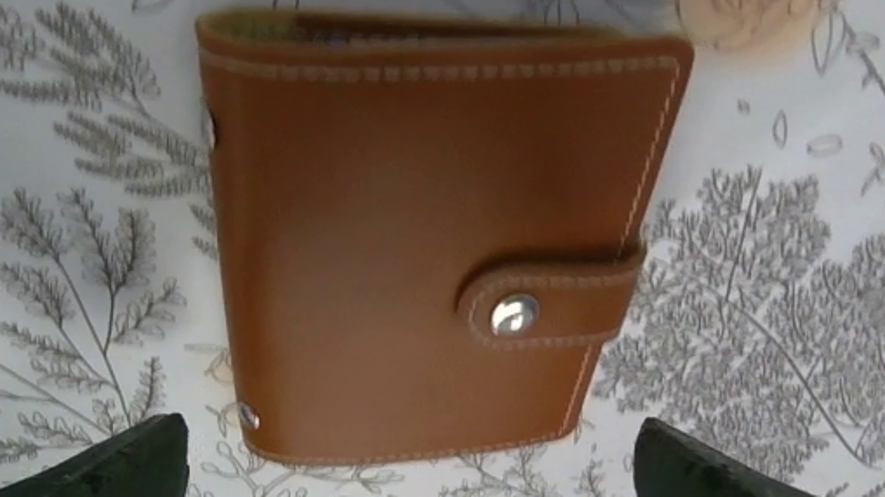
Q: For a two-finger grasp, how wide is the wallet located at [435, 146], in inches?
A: Just about 3.2 inches.
